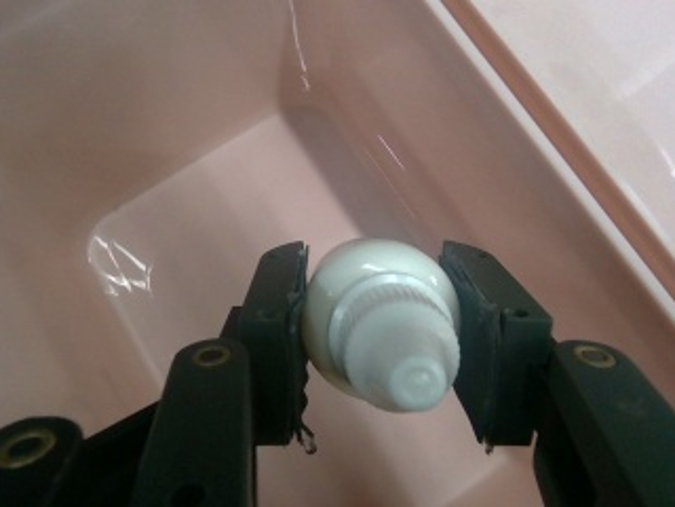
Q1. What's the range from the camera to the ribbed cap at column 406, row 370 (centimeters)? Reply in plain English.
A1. About 7.0 centimeters.

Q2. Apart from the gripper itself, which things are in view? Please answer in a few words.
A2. A white capped bottle and pale pinkish bins

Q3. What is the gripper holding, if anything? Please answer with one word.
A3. Bottle

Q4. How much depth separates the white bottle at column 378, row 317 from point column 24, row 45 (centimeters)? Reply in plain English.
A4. It's 5.4 centimeters deeper.

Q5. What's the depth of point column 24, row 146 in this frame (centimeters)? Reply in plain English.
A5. It's roughly 15.9 centimeters from the lens.

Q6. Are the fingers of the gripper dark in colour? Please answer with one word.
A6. Yes

